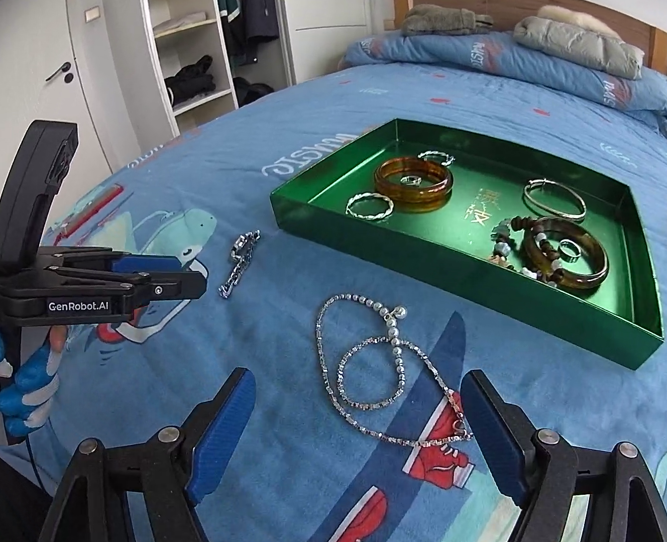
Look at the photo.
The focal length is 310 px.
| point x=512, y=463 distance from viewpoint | 2.3 inches |
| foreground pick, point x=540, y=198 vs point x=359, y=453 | point x=359, y=453 |
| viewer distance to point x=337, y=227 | 8.6 inches |
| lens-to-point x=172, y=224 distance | 12.8 inches |
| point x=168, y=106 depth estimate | 37.3 inches |
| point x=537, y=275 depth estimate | 6.8 inches |
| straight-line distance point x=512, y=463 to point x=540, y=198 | 10.8 inches |
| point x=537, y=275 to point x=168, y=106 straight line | 50.0 inches |
